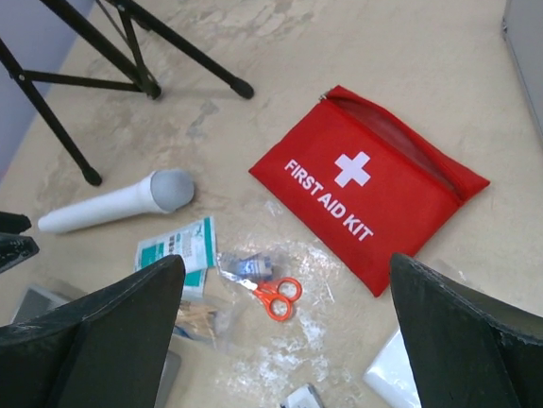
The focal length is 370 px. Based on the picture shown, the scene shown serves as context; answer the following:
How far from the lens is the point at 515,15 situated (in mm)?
317

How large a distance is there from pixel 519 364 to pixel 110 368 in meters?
0.088

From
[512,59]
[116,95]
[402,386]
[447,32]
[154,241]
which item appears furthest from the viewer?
[116,95]

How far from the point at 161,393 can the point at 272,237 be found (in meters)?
0.191

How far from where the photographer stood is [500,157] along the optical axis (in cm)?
31.8

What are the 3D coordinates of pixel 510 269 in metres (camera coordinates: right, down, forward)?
(0.191, 0.053, 0.285)

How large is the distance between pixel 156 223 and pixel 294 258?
0.605 feet

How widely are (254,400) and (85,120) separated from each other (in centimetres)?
47.8

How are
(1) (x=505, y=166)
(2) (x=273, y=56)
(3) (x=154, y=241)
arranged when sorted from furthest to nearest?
(2) (x=273, y=56)
(3) (x=154, y=241)
(1) (x=505, y=166)

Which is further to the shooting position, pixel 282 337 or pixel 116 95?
pixel 116 95

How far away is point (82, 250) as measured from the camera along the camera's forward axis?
0.484 metres

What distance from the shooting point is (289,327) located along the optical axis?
341 mm

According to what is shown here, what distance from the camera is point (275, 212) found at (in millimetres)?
390

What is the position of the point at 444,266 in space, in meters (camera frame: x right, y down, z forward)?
(0.146, 0.053, 0.306)

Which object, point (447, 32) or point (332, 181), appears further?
point (447, 32)

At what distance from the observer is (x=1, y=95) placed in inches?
25.58

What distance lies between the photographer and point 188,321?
1.202 ft

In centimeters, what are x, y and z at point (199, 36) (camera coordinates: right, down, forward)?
(-10.2, -23.9, 54.1)

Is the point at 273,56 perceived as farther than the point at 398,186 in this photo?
Yes

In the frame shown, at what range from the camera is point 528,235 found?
28.8 cm

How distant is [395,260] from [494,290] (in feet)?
0.658

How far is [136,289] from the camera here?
0.346 feet

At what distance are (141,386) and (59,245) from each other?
1.536 ft
